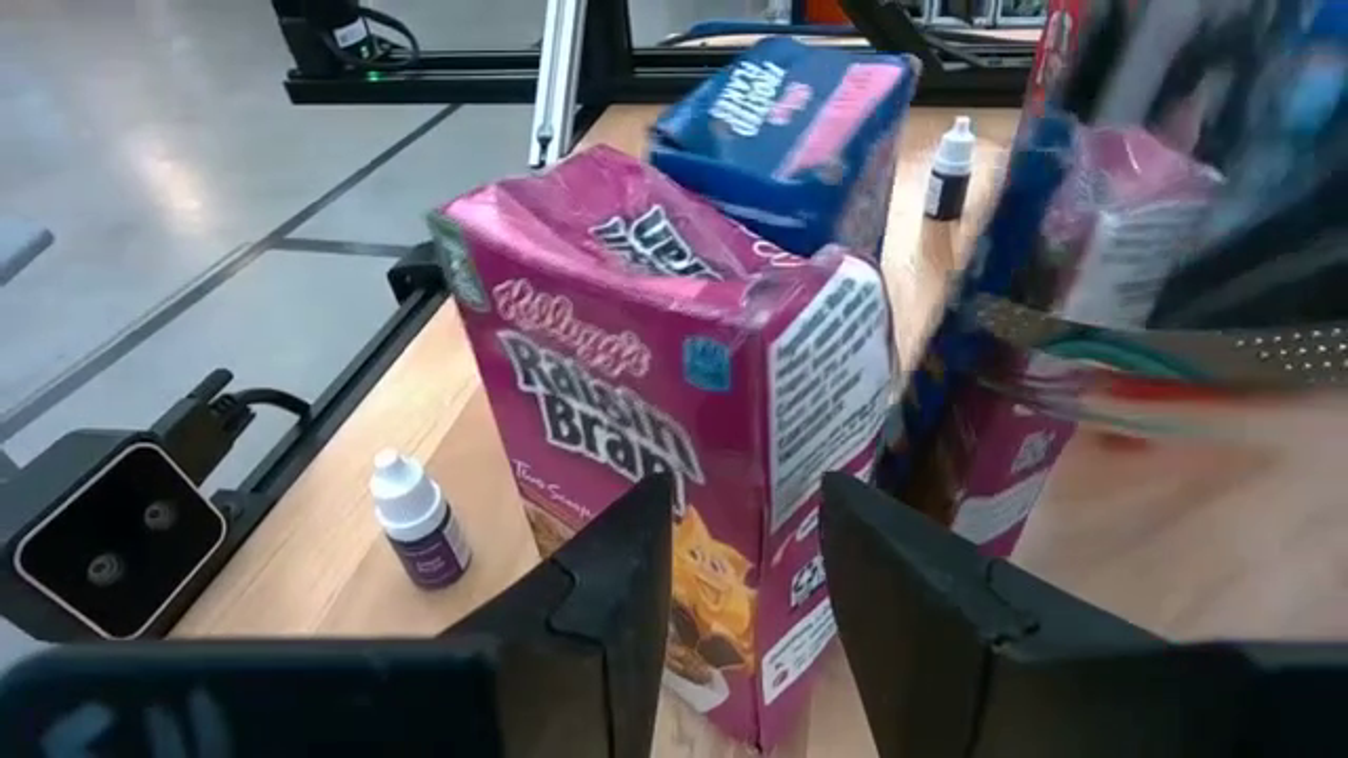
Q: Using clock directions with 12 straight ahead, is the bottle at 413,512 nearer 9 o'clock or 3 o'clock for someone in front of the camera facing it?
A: 3 o'clock
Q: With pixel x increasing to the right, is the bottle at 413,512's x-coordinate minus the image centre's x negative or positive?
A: negative
